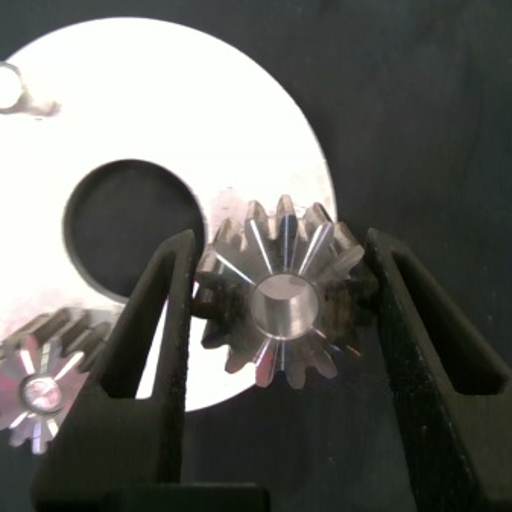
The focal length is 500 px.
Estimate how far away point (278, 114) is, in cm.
15.5
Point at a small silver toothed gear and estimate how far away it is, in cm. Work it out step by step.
Pixel: (38, 365)
Endpoints: (2, 429), (66, 310)
Size in the image = sqrt((66 - 2)^2 + (429 - 310)^2) = 135 px
Physical size: about 4.3 cm
Depth = focal length * physical size / size in the image = 500 * 4.3 / 135 = 15.9 cm
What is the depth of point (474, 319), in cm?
17.4
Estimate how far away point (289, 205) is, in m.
0.115
